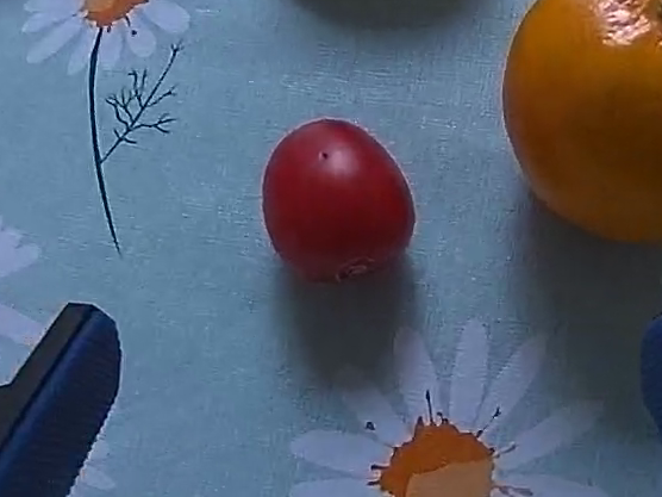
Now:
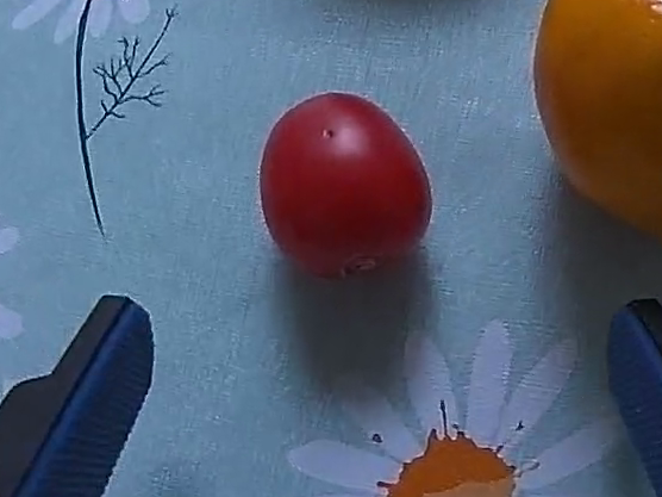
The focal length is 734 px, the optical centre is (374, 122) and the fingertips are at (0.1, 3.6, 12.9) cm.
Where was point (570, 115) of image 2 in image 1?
[535, 137]
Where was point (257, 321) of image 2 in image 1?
[260, 322]
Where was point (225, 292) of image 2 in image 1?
[231, 298]
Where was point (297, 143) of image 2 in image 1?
[294, 165]
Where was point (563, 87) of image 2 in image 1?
[528, 113]
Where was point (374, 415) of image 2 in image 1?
[368, 405]
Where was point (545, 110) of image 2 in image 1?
[513, 133]
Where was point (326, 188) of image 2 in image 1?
[322, 204]
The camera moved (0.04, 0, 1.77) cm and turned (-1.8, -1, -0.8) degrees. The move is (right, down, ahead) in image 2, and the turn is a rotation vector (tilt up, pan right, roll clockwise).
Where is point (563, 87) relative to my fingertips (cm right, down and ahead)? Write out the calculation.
Match in image 1: (528, 113)
Lens distortion: too large to triangulate
Estimated depth ~ 11.6 cm
Right of the camera = (x - centre x) * depth / focal length = (563 - 374) * 11.6 / 734 = 3.0 cm
Down from the camera = (y - centre y) * depth / focal length = (87 - 122) * 11.6 / 734 = -0.6 cm
From the fingertips = (right, down, depth) - fingertips = (3.0, -0.6, 11.6) - (0.1, 3.6, 12.9) = (2.9, -4.2, -1.3) cm
Between the fingers? no
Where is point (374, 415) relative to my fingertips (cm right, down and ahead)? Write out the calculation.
Match in image 1: (368, 405)
Lens distortion: significant, but it mostly cancels in the depth
With the camera's turn undone = (368, 405) rotated by (1.8, 1, 0.8) degrees = (377, 379)
Disparity in y = 379 - 415 = -36 px
Pixels from centre = 379 - 122 = 257 px
Depth = (focal length * move down - pixels from centre * move ahead) / disparity = (734 * 0 - 257 * 1.77) / (-36) = (0 - 454.89) / (-36) = -454.89 / (-36) = 12.6 cm
Right of the camera ~ 0.0 cm
Down from the camera ~ 5.3 cm
From the fingertips = (right, down, depth) - fingertips = (0.0, 5.3, 12.6) - (0.1, 3.6, 12.9) = (-0.1, 1.7, -0.3) cm
Between the fingers? maybe
